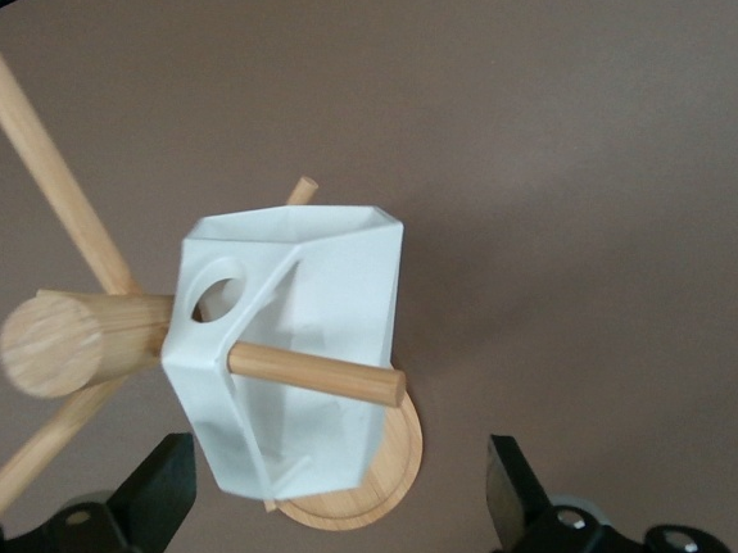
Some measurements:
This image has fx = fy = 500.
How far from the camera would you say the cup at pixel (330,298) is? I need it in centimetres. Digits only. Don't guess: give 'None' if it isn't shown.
15.9

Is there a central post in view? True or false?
True.

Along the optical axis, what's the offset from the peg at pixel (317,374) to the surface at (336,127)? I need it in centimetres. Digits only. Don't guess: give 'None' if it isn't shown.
28.4

